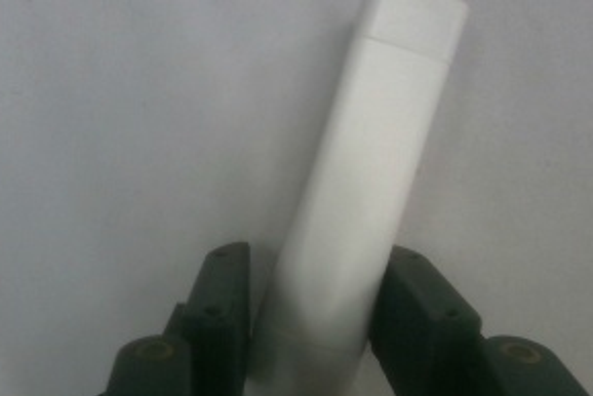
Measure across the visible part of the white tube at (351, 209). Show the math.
Actual size ≈ 1.9 cm
Edges: (305, 195), (397, 224)
Size in the image = √((397 - 305)² + (224 - 195)²) = 96 px
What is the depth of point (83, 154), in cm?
11.1
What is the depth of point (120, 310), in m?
0.116
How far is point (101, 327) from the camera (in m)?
0.116
